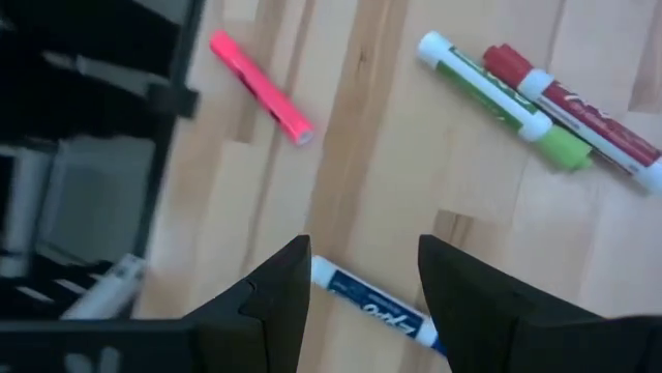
1. Is it the case that the spot at pixel (566, 233) is closer to the camera than the spot at pixel (314, 116)?
yes
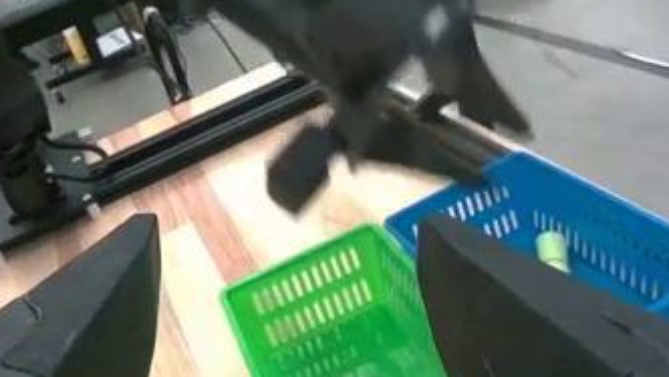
2. Is it the case that the spot at pixel (105, 119) is closer to the camera than the spot at pixel (248, 186)?
no
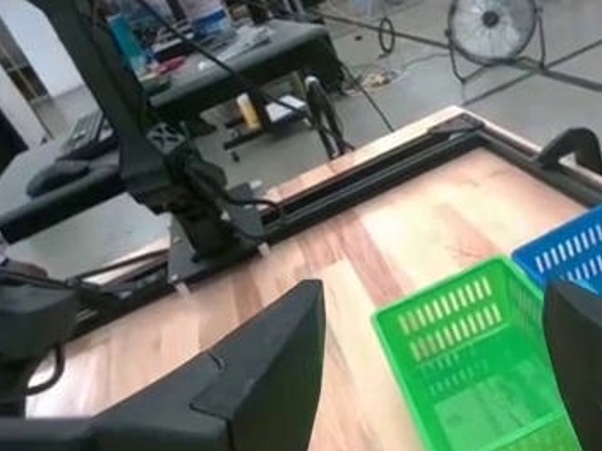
3. Is it the case that the spot at pixel (306, 31) is closer to the camera than the spot at pixel (577, 419)?
no
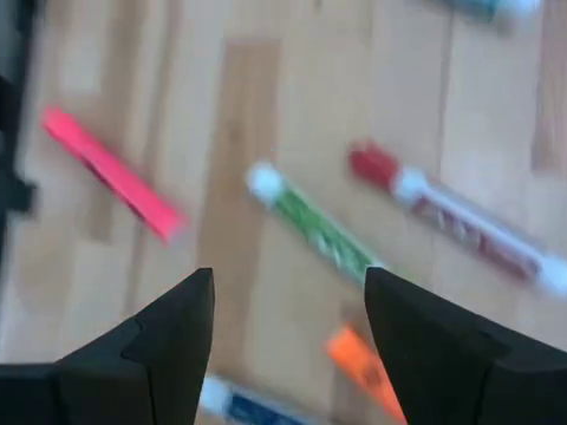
4. Is it the case that the spot at pixel (173, 360) is closer to the camera than the spot at pixel (376, 48)?
yes
